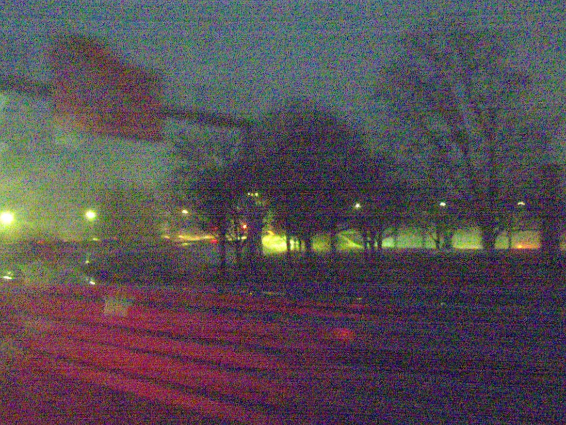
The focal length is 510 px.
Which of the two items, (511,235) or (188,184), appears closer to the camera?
(511,235)

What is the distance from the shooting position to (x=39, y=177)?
612 inches

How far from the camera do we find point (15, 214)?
1351cm

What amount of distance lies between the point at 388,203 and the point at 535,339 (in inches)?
1012

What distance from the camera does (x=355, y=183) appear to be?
28.9 meters

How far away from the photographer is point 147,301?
7641 mm

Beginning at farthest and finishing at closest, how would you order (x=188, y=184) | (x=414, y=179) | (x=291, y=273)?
1. (x=291, y=273)
2. (x=414, y=179)
3. (x=188, y=184)

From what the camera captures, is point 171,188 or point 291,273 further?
point 291,273

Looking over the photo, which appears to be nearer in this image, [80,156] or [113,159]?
[80,156]

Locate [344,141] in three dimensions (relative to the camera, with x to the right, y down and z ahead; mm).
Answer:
(3236, -3677, 28630)

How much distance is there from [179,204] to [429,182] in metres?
17.9

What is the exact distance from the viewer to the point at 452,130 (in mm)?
40394

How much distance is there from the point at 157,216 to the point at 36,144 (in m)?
24.4

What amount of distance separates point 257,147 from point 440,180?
1361cm

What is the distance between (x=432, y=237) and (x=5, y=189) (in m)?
62.7

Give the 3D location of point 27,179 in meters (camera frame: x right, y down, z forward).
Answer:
(-7.96, -1.00, 15.31)

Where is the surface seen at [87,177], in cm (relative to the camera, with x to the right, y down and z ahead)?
(-632, -112, 1611)

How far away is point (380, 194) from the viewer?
27718 millimetres

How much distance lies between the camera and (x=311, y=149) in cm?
2780

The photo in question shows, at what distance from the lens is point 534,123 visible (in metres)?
29.0

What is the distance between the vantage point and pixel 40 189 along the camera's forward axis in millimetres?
15591

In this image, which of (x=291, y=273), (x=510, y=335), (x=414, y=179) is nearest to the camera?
(x=510, y=335)

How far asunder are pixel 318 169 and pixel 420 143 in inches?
559
